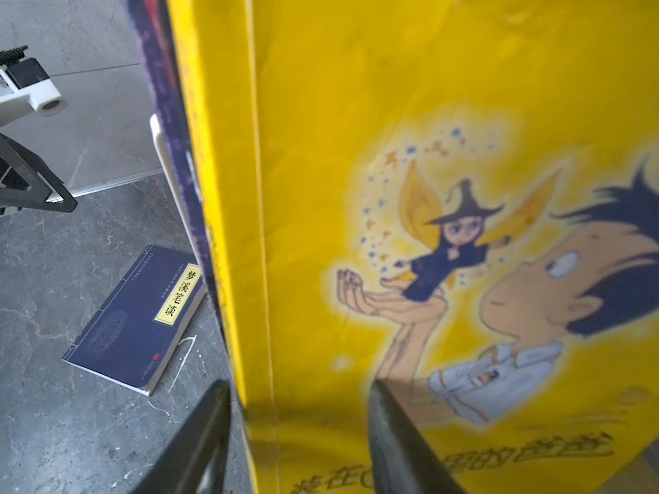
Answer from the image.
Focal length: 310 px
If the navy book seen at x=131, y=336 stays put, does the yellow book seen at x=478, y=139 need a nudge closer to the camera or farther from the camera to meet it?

Farther.

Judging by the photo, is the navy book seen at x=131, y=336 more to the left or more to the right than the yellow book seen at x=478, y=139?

Left.

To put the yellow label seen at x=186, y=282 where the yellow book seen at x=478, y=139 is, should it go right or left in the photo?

Right.

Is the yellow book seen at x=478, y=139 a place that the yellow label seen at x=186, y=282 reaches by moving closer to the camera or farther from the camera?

Closer.

